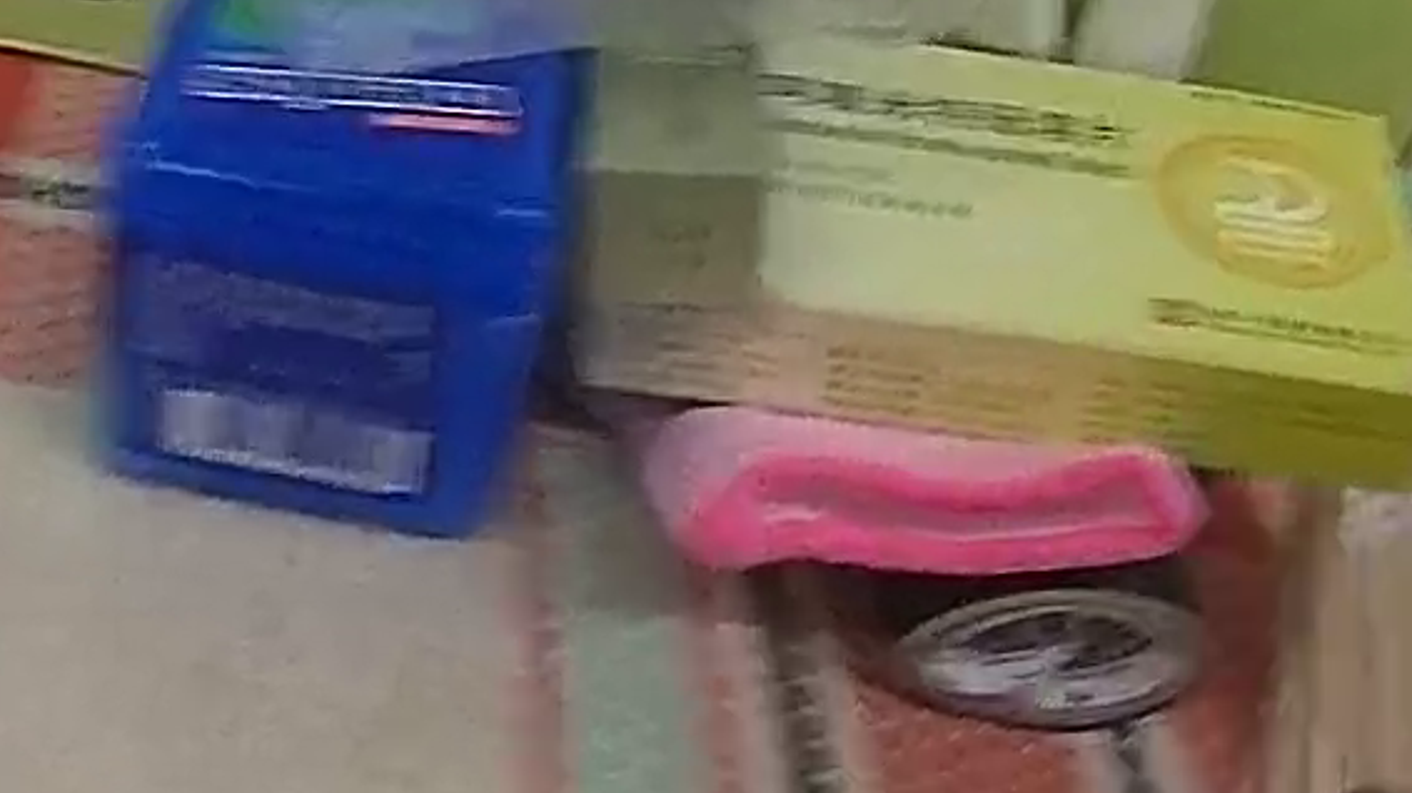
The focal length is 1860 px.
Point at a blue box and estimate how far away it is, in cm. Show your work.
Position in the image: (333, 253)
Opposite edges: (108, 187), (546, 315)
Span in the image = √((546 − 108)² + (315 − 187)²) = 456 px
Physical span ≈ 5.3 cm
Depth = focal length × physical span ÷ span in the image = 1860 × 5.3 ÷ 456 = 21.6 cm
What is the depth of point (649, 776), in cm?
22.1
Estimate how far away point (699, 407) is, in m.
0.25
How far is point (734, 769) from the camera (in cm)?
22.5
